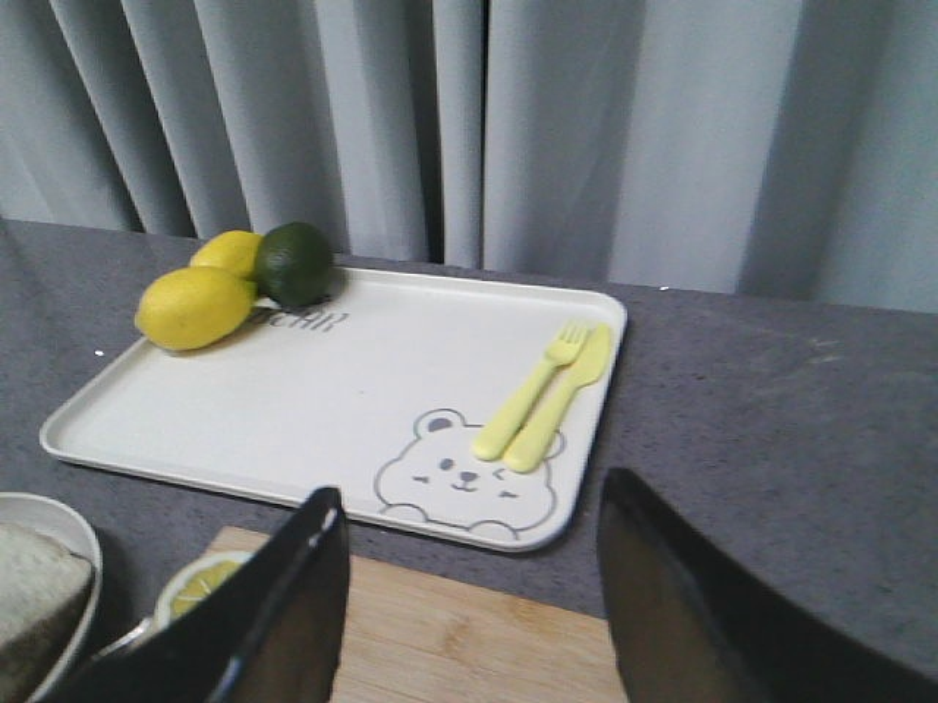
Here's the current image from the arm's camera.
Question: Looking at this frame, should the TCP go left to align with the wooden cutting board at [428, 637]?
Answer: yes

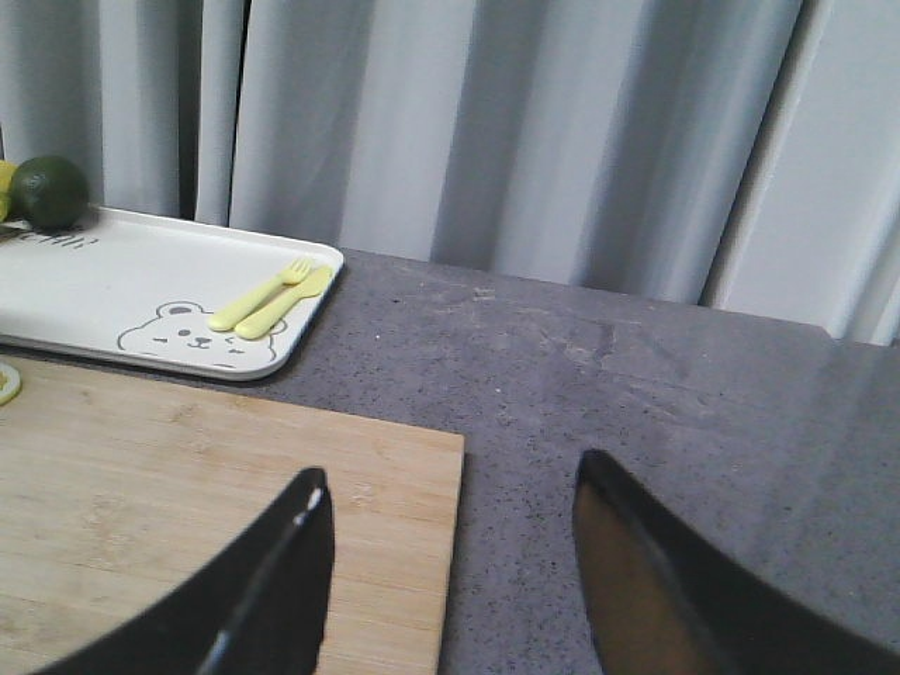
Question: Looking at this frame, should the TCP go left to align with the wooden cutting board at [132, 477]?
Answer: yes

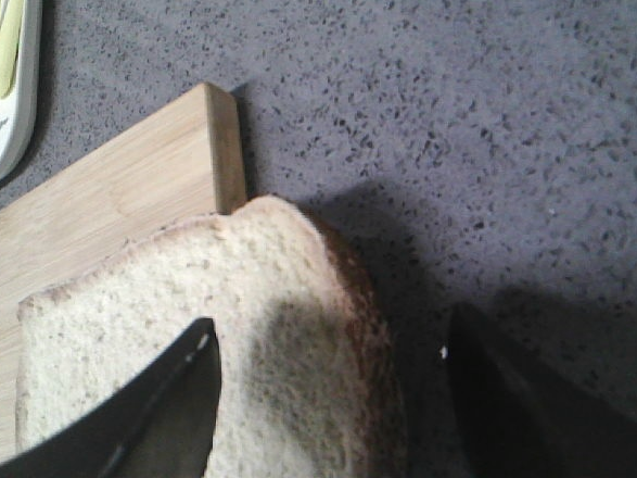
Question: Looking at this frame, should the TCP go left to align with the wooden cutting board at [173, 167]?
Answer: yes

